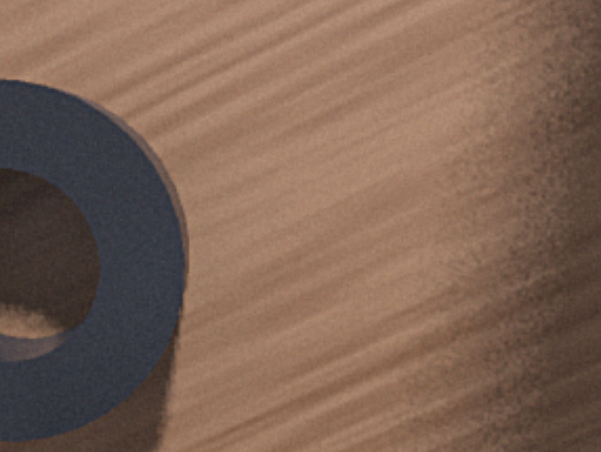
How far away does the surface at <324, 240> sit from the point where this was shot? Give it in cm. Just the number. 17.7
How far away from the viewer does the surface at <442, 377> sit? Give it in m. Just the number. 0.181
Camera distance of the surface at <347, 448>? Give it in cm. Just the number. 18.1
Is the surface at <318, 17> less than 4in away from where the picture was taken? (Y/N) N
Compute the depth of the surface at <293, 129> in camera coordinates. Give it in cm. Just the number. 17.5
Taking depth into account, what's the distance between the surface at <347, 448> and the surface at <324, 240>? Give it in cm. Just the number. 4.0
